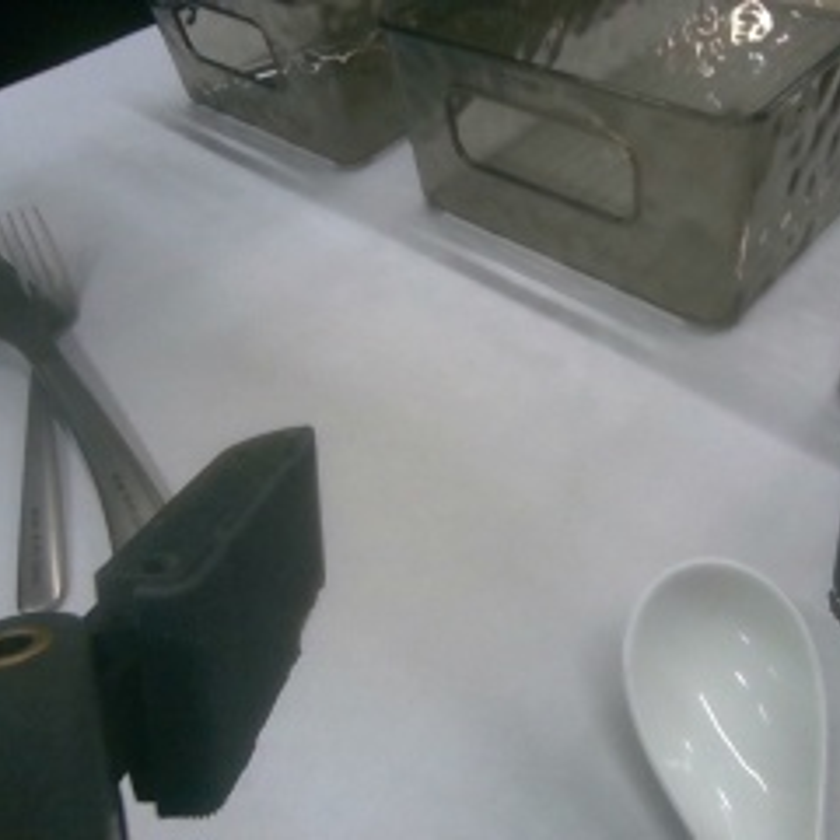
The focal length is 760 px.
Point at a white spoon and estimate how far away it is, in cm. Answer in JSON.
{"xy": [729, 698], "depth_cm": 16.9}
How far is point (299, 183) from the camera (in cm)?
35.2
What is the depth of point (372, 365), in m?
0.266
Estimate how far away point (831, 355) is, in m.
0.245
